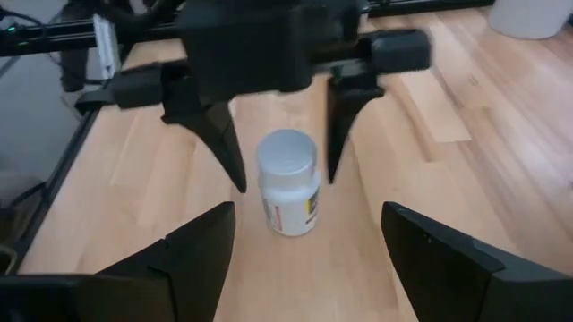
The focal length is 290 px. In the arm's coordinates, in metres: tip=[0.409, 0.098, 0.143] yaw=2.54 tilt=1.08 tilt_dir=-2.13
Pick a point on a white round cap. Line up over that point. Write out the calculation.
White round cap: pixel (285, 148)
Going straight down, the gripper lands at: (315, 316)
Error right in the picture ≈ -0.016 m
Error up in the picture ≈ 0.086 m
Picture right, in the arm's axes = (cos(yaw), sin(yaw)) = (cos(2.54), sin(2.54)) = (-0.824, 0.566)
Picture up, in the arm's axes = (-sin(yaw), cos(yaw)) = (-0.566, -0.824)
Move = error right × picture right + error up × picture up = -0.016 × (-0.824, 0.566) + 0.086 × (-0.566, -0.824) = (-0.035, -0.080) m
Goal = tip + move = (0.409, 0.098) + (-0.035, -0.080) = (0.374, 0.018) m
Length of the move = √((-0.035)² + (-0.080)²) = 0.087 m
Lined up before the move (within 0.02 m)? 0.087 ≥ 0.02, so no
